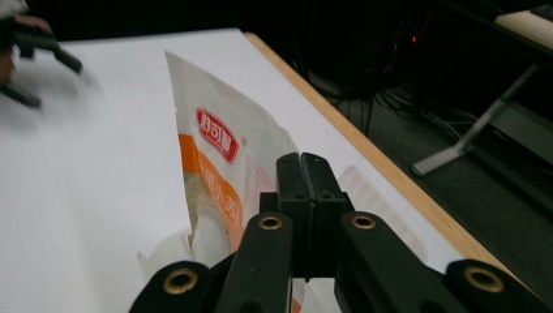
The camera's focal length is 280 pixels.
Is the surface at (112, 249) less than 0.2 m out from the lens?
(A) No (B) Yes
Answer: A
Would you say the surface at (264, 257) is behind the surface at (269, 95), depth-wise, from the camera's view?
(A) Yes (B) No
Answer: B
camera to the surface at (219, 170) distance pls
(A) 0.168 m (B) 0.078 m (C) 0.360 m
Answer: A
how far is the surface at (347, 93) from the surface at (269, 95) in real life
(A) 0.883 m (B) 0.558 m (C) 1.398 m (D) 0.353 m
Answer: C
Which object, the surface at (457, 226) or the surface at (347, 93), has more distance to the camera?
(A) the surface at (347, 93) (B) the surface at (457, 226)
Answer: A
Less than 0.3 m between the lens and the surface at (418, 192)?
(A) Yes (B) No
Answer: B
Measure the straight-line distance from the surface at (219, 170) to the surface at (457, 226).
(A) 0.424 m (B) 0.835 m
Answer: A
